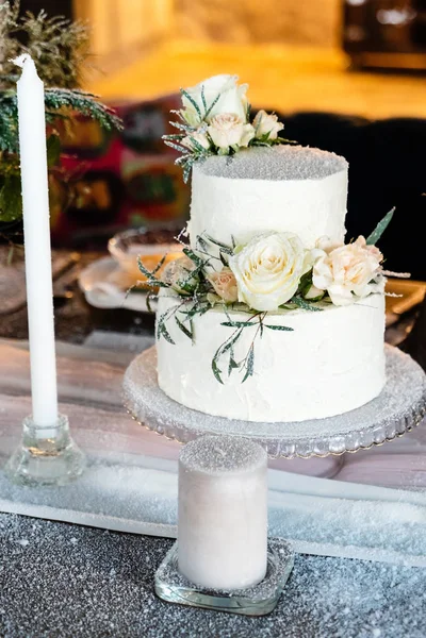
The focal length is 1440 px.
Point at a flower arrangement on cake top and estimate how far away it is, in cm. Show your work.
Pixel: (264, 284)
Opposite edges: (158, 318), (381, 261)
Size in the image = √((381 - 158)² + (318 - 261)²) = 230 px
Real size ≈ 19.3 cm
Depth = focal length · real size / size in the image = 1440 · 19.3 / 230 = 120.8 cm
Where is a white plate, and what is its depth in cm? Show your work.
Pixel: (111, 287)
Opposite edges: (82, 270), (153, 309)
Size in the image = √((153 - 82)² + (309 - 270)²) = 81 px
Real size ≈ 9.5 cm
Depth = focal length · real size / size in the image = 1440 · 9.5 / 81 = 168.9 cm
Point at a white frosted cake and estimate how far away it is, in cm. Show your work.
Pixel: (269, 281)
Opposite edges: (225, 77), (289, 421)
Size in the image = √((289 - 225)² + (421 - 77)²) = 350 px
Real size ≈ 30.2 cm
Depth = focal length · real size / size in the image = 1440 · 30.2 / 350 = 124.3 cm
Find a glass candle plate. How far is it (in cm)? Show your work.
Pixel: (230, 598)
Opposite edges: (156, 590), (287, 580)
Size in the image = √((287 - 156)² + (590 - 580)²) = 131 px
Real size ≈ 10.1 cm
Depth = focal length · real size / size in the image = 1440 · 10.1 / 131 = 111.0 cm
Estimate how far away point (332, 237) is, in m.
1.271
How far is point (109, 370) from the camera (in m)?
1.505
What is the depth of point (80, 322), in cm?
162.8
